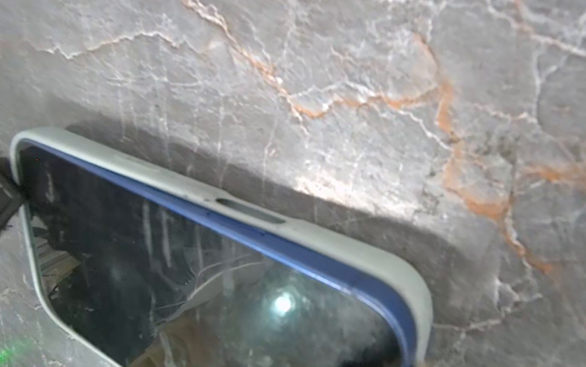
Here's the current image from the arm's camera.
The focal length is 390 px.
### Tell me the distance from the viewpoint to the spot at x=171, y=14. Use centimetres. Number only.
11.7

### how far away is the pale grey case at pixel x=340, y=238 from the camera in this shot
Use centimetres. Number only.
10.1

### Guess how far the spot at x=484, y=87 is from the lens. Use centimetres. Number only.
7.6

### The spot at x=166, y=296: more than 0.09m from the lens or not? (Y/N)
Y

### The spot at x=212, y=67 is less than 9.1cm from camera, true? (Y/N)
N

